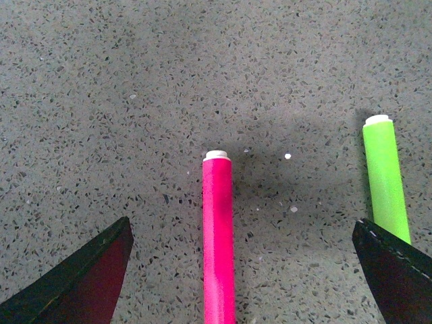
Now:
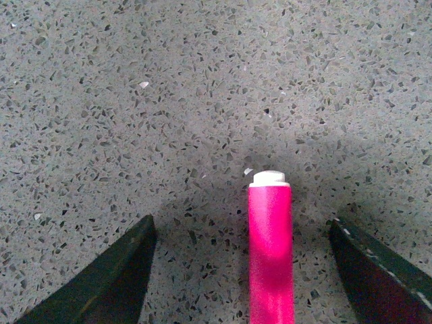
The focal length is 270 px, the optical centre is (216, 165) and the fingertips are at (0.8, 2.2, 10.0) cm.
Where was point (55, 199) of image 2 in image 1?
[72, 175]
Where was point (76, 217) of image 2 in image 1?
[85, 188]
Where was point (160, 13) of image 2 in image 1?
[144, 47]
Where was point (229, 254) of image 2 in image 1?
[191, 209]
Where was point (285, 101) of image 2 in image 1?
[230, 105]
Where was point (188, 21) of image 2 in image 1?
[163, 52]
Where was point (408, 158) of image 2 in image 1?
[315, 141]
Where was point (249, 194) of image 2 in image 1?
[203, 166]
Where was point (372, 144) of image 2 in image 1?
[290, 132]
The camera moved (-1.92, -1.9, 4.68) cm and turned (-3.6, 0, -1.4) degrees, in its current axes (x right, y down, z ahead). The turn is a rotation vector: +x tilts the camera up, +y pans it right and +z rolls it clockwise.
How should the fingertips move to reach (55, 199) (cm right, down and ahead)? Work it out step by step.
Match in image 1: (72, 175)
Lens distortion: small
Corrected for the turn = (72, 175) rotated by (3.6, 0, 1.4) degrees = (72, 155)
Disparity in y = 155 - 199 = -44 px
Pixels from centre = 155 - 165 = -10 px
Depth = (focal length · move down - pixels from centre · move ahead) / disparity = (270 · (-1.9) - (-10) · 4.68) / (-44) = (-513 - (-46.8)) / (-44) = -466.2 / (-44) = 10.6 cm
Right of the camera = (x - centre x) · depth / focal length = (55 - 216) · 10.6 / 270 = -6.3 cm
Down from the camera = (y - centre y) · depth / focal length = (199 - 165) · 10.6 / 270 = 1.3 cm
Offset = (right, down, depth) - fingertips = (-6.3, 1.3, 10.6) - (0.8, 2.2, 10.0) = (-7.1, -0.9, 0.6) cm
If I closed now, would that point be between the fingertips? no
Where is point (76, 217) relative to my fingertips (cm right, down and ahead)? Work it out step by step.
Match in image 1: (85, 188)
Lens distortion: small
Corrected for the turn = (85, 188) rotated by (3.6, 0, 1.4) degrees = (85, 168)
Disparity in y = 168 - 217 = -49 px
Pixels from centre = 168 - 165 = 3 px
Depth = (focal length · move down - pixels from centre · move ahead) / disparity = (270 · (-1.9) - 3 · 4.68) / (-49) = (-513 - 14.04) / (-49) = -527.04 / (-49) = 10.8 cm
Right of the camera = (x - centre x) · depth / focal length = (76 - 216) · 10.8 / 270 = -5.6 cm
Down from the camera = (y - centre y) · depth / focal length = (217 - 165) · 10.8 / 270 = 2.1 cm
Offset = (right, down, depth) - fingertips = (-5.6, 2.1, 10.8) - (0.8, 2.2, 10.0) = (-6.4, -0.1, 0.8) cm
If I closed now, would that point be between the fingertips? no
